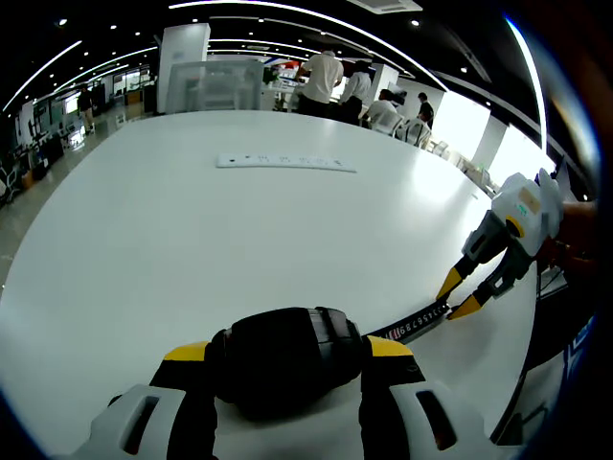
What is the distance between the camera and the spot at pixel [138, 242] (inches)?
About 7.1 inches.
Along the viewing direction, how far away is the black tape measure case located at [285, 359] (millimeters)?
The depth is 74 millimeters.
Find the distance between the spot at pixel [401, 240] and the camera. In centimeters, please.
Roughly 26.0 centimeters from the viewpoint.
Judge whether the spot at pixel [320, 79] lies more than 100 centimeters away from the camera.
Yes
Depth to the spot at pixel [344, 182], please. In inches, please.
Approximately 13.4 inches.
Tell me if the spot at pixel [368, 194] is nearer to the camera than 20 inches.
Yes
